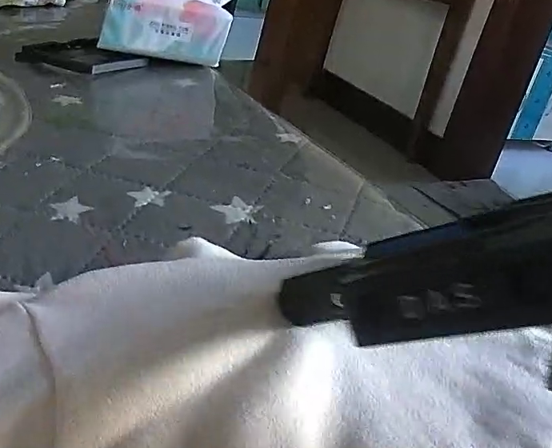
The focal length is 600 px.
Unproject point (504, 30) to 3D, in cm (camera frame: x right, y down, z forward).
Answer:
(76.4, -72.2, 194.9)

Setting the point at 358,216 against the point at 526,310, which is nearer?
the point at 526,310

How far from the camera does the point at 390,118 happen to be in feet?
8.00

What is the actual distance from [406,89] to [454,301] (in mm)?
2333

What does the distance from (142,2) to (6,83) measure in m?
0.14

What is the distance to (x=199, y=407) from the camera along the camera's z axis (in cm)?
17.0

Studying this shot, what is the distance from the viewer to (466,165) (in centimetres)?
226.9

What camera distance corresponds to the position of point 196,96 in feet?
1.62

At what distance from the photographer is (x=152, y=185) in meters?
0.34

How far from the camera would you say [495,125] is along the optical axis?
220.8 cm

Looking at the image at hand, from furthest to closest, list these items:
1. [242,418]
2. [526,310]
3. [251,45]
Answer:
[251,45], [242,418], [526,310]

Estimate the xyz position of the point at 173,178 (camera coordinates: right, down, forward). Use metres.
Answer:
(-0.062, -0.029, 0.357)

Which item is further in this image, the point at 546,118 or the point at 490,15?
the point at 546,118

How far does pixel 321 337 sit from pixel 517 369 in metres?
0.08

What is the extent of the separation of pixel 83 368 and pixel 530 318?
0.438 feet

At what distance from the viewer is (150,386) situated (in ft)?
0.58

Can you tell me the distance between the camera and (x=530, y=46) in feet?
6.67
